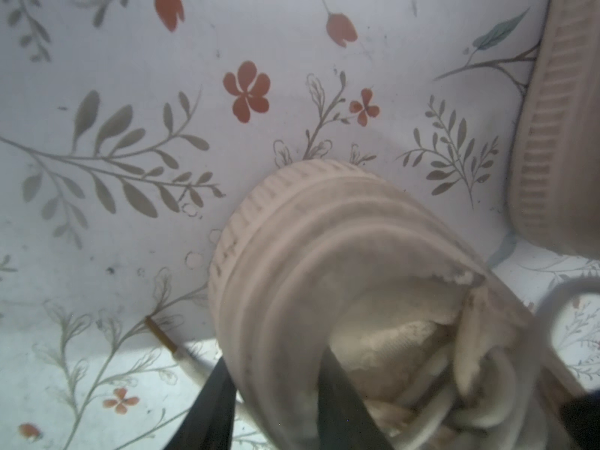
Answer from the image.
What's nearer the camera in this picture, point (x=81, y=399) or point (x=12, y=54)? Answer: point (x=12, y=54)
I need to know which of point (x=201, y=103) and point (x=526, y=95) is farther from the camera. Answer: point (x=526, y=95)
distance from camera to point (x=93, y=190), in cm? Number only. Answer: 7.4
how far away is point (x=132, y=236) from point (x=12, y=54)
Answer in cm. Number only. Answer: 5.4
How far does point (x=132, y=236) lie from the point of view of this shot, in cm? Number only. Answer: 8.1
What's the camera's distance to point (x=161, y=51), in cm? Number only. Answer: 7.1
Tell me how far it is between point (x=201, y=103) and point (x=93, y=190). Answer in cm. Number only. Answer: 4.2
